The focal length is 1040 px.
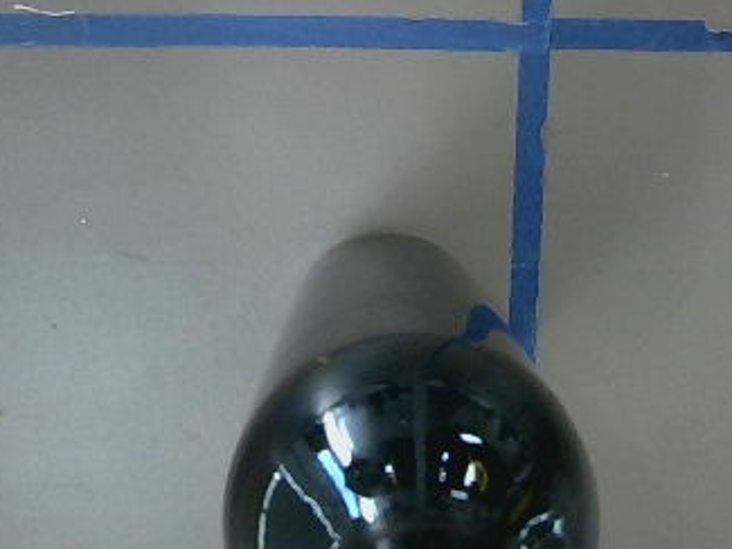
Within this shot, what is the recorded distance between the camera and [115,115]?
0.34 meters

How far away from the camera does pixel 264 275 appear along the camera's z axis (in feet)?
1.14

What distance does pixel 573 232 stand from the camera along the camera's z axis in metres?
0.34

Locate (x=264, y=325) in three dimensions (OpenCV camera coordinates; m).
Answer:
(-0.034, 0.017, 0.350)

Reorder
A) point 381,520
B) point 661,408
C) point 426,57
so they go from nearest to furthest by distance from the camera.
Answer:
point 381,520 → point 426,57 → point 661,408

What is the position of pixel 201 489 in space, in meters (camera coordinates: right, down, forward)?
(-0.056, 0.074, 0.361)

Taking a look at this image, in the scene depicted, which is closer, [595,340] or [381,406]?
[381,406]

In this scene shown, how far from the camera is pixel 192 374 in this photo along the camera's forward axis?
1.159 feet

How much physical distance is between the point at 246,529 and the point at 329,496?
2.1cm

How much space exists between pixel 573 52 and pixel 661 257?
74mm

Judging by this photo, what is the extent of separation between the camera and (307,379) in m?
0.20

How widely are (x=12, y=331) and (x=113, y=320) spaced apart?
0.03 metres

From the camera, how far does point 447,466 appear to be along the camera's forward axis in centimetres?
18.2

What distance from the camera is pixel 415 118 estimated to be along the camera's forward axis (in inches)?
13.23

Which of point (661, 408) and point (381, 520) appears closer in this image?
point (381, 520)

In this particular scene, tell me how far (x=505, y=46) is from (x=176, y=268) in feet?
0.43

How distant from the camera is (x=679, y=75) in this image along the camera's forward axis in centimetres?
33.3

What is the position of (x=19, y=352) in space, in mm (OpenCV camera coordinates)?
(-116, 26, 352)

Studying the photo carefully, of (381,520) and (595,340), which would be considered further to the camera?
(595,340)

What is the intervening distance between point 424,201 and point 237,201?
6.1 cm

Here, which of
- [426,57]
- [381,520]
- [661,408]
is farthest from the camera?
[661,408]

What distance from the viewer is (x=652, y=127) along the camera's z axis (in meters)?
0.34

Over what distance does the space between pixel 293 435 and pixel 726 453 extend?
218 mm
